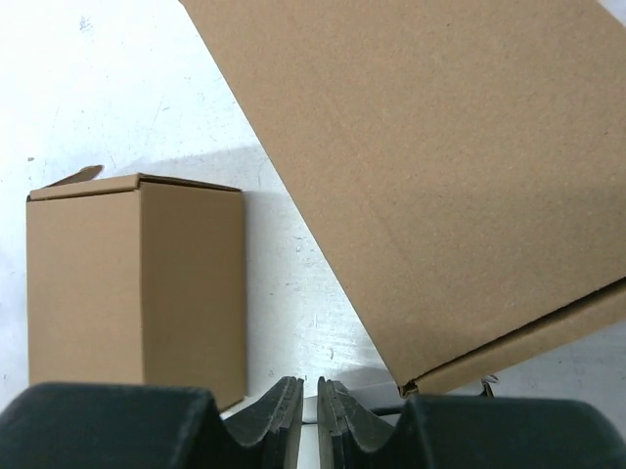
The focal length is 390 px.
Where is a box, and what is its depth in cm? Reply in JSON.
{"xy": [135, 264], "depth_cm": 15.7}
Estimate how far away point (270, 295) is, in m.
0.193
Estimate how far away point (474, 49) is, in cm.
9.7
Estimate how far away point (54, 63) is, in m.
0.310
